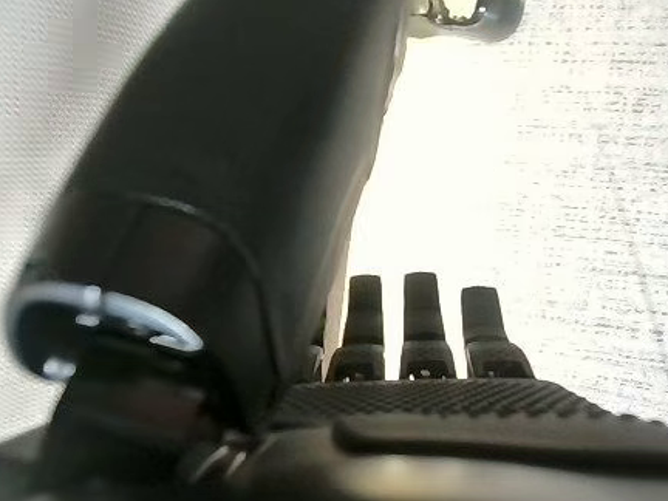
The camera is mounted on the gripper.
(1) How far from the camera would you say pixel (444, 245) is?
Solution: 25.5 inches
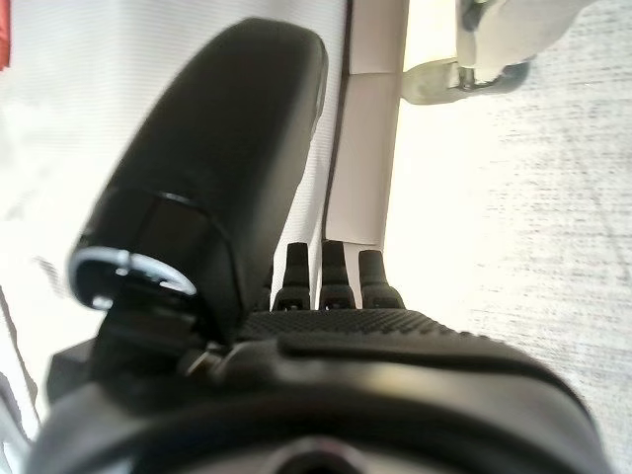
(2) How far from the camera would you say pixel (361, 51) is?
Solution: 16.2 inches
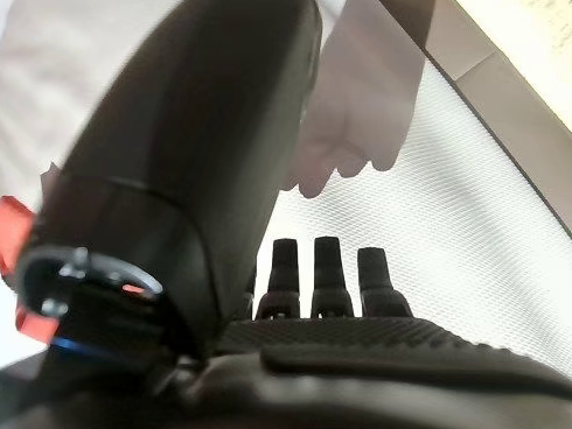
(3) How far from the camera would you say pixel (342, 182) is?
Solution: 12.2 inches
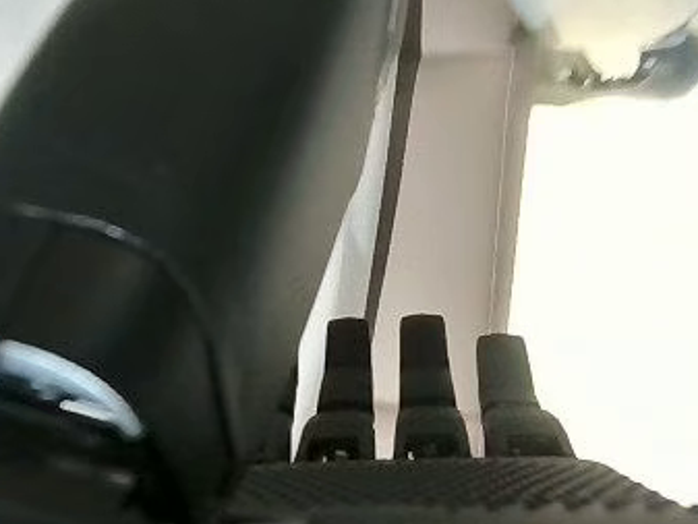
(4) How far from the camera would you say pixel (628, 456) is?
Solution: 24.3 inches
